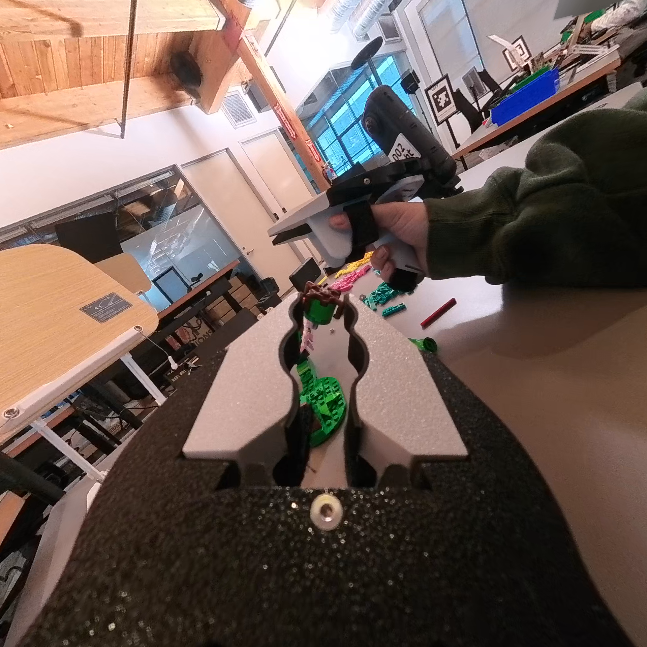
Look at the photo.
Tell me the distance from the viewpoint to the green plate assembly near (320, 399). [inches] Around 11 in.
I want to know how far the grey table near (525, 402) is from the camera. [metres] Around 0.16 m.
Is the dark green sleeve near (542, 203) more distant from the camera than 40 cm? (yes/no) No.
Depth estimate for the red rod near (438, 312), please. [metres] Around 0.29 m.
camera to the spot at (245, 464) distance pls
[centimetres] Around 6 cm.
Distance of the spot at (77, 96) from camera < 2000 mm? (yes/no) No.
